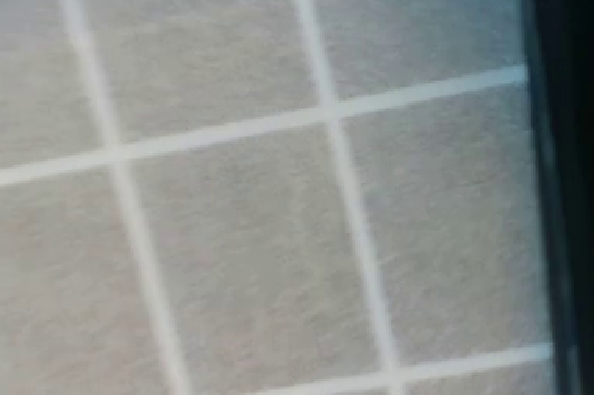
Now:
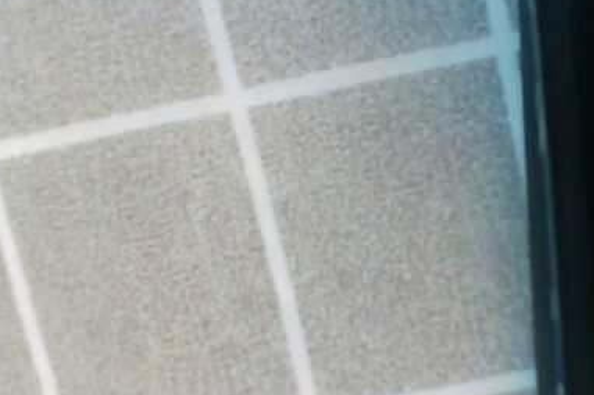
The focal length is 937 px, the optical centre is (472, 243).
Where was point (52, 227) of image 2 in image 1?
[176, 217]
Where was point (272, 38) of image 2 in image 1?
[362, 61]
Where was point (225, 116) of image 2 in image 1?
[322, 125]
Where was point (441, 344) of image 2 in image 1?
[500, 315]
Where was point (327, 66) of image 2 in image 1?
[407, 84]
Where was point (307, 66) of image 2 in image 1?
[390, 84]
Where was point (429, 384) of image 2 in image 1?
[489, 349]
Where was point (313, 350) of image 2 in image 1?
[393, 320]
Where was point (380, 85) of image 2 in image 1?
[451, 99]
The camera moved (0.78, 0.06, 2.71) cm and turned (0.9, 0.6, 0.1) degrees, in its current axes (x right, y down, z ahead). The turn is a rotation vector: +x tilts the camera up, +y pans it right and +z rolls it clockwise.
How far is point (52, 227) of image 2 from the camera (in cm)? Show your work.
Match in image 1: (176, 217)
Lens distortion: small
Corrected for the turn = (176, 217) rotated by (-0.9, -0.6, -0.1) degrees = (165, 232)
Parallax in x = 165 − 52 = 113 px
Pixels from centre = 165 − 472 = -307 px
Depth = (focal length × move right − pixels from centre × move ahead) / parallax = (937 × 0.78 − (-307) × 2.71) / 113 = (730.86 − (-831.97)) / 113 = 1562.83 / 113 = 13.8 cm
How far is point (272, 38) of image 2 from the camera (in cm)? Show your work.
Match in image 1: (362, 61)
Lens distortion: small
Corrected for the turn = (362, 61) rotated by (-0.9, -0.6, -0.1) degrees = (352, 76)
Parallax in x = 352 − 272 = 80 px
Pixels from centre = 352 − 472 = -120 px
Depth = (focal length × move right − pixels from centre × move ahead) / parallax = (937 × 0.78 − (-120) × 2.71) / 80 = (730.86 − (-325.2)) / 80 = 1056.06 / 80 = 13.2 cm
